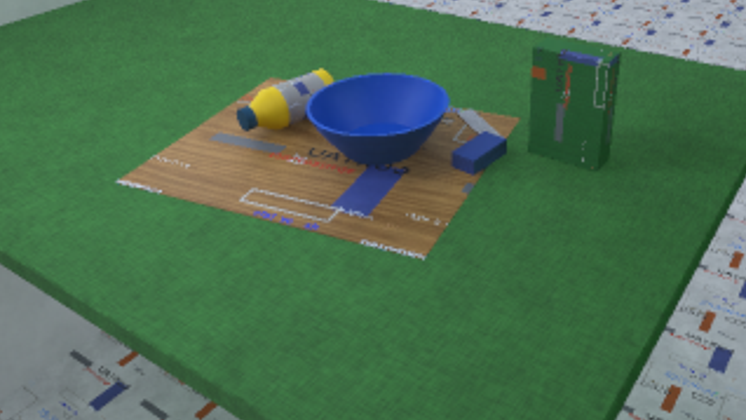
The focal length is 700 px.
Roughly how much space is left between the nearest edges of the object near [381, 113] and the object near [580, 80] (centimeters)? 9.7 cm.
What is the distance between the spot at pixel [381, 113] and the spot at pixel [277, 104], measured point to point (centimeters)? 13.3 cm.
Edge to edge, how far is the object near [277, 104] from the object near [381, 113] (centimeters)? 3.3 cm.
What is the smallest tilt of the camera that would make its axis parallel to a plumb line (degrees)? 55 deg.
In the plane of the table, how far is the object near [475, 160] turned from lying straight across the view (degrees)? 45 deg.
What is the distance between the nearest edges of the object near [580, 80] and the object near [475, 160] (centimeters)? 2.7 cm.
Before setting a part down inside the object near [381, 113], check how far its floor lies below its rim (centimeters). 5.4 cm.
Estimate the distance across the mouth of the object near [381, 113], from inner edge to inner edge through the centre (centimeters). 16.4 cm.
